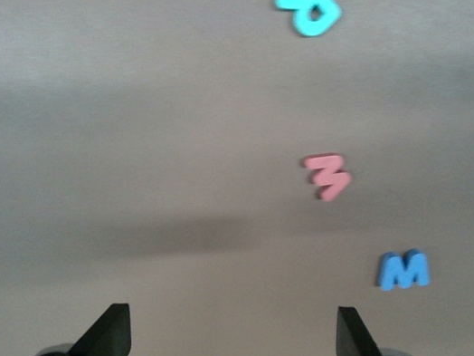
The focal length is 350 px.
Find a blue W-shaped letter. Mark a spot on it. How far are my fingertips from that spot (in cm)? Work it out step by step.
Where the fingertips would meet: pixel (234, 324), depth ≈ 16.4 cm
Blue W-shaped letter: pixel (396, 271), depth ≈ 28.1 cm
Ahead = object depth − fingertip depth = 28.1 − 16.4 = 11.7 cm
Right of the fingertips ≈ 12.4 cm
Down from the fingertips ≈ 0.2 cm
Total distance = √(ahead² + right² + down²) = √(11.7² + 12.4² + 0.2²) = 17.0 cm
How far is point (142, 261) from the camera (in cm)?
27.6
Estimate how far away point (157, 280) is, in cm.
28.3
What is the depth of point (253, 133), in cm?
24.6
